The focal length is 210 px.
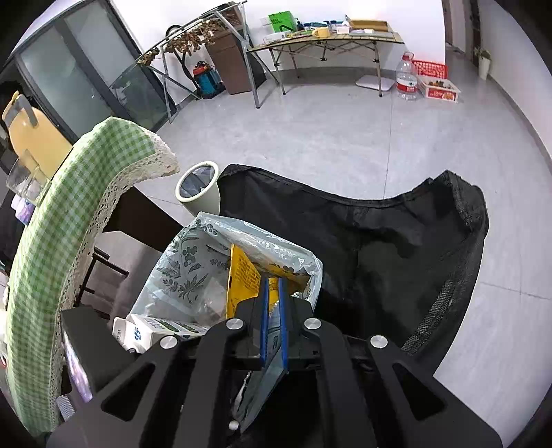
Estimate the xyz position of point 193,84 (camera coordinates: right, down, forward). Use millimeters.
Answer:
(-1082, -1909, 2184)

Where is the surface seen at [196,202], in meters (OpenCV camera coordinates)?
(-0.296, -0.101, 0.763)

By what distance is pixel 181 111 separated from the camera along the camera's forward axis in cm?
222.6

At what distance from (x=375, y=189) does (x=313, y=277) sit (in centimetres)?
80.4

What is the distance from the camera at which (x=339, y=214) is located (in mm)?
318

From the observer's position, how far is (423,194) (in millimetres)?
183

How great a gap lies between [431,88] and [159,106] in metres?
2.912

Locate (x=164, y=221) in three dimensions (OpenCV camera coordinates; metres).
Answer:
(-0.229, -0.015, 0.401)

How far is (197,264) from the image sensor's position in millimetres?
306

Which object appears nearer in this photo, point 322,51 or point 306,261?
point 306,261

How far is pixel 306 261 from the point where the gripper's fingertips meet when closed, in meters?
0.100

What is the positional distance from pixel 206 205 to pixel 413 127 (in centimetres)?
124.1

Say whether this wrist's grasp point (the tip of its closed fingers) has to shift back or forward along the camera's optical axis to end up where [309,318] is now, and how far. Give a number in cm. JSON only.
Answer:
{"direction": "back", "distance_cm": 4.9}

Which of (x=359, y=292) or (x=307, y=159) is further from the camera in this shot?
(x=307, y=159)

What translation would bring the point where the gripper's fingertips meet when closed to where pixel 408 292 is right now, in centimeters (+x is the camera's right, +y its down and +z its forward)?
(13.8, 2.9, 5.2)

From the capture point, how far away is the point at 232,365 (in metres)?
0.064

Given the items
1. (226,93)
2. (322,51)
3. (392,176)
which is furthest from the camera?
(226,93)

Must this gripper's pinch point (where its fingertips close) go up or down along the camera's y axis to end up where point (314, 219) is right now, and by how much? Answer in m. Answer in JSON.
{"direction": "up", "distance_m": 0.053}

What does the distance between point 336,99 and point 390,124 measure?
49.3cm

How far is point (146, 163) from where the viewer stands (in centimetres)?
27.9

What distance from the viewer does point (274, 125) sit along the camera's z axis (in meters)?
1.339

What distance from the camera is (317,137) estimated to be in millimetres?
1147

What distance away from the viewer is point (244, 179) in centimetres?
39.5

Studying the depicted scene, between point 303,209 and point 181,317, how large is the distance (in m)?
0.268

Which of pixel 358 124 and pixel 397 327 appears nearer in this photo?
pixel 397 327

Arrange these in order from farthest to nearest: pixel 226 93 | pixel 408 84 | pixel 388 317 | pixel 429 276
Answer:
1. pixel 226 93
2. pixel 408 84
3. pixel 388 317
4. pixel 429 276

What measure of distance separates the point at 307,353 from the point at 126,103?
2774mm
